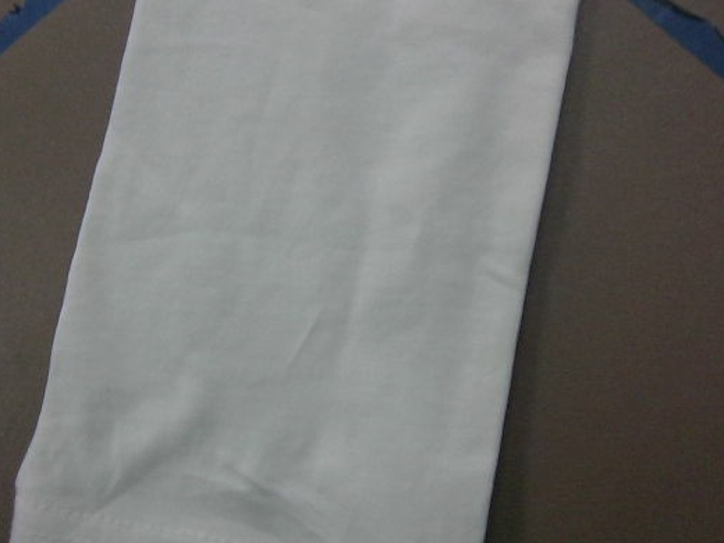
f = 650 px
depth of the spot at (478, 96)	17.4 centimetres
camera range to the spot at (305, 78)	18.0 centimetres
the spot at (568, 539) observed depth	15.4 centimetres
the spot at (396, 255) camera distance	16.7 centimetres
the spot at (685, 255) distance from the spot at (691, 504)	5.9 centimetres
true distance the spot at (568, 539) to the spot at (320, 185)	10.6 centimetres
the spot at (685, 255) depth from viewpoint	16.4 centimetres
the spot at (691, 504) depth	15.3 centimetres
